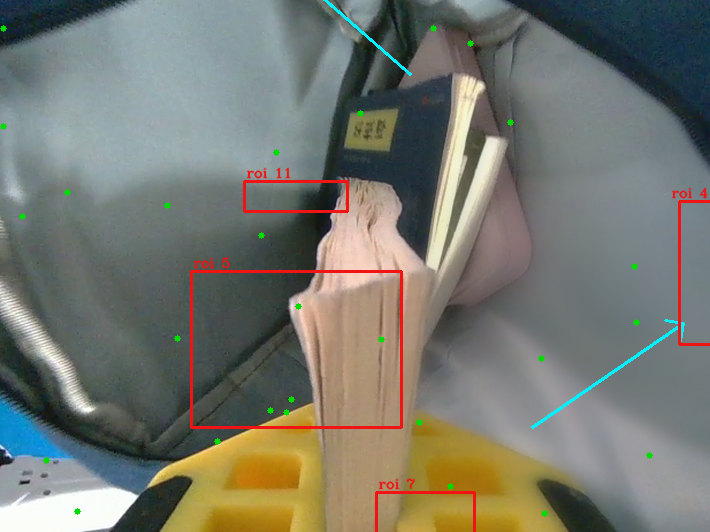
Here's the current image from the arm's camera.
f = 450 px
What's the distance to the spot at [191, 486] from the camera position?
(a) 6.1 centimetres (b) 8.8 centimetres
a
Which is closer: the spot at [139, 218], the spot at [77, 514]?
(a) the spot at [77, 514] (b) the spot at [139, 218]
b
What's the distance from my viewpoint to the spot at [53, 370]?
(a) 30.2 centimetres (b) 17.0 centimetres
b
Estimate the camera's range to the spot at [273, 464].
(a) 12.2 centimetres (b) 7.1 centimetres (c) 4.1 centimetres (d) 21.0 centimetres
b
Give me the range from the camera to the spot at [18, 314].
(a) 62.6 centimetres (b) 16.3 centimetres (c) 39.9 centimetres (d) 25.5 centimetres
b
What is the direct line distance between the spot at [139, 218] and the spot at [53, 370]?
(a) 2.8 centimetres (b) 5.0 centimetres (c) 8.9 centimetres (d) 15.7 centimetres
c
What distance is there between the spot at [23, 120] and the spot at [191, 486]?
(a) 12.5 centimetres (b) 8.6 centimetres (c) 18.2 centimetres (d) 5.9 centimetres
c
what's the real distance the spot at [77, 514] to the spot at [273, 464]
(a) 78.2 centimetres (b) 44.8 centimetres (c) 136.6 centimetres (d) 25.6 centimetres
b
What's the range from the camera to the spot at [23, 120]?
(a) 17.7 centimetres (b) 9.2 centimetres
a
